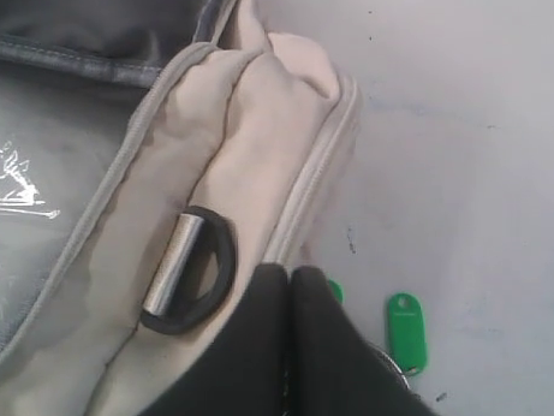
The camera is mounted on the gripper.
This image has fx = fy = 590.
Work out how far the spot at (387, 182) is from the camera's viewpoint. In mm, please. 400 mm
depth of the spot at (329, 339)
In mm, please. 90 mm
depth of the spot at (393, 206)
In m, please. 0.396 m
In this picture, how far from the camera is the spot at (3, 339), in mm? 205 mm
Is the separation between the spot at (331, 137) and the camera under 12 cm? no
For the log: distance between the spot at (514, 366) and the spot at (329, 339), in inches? 12.8 in
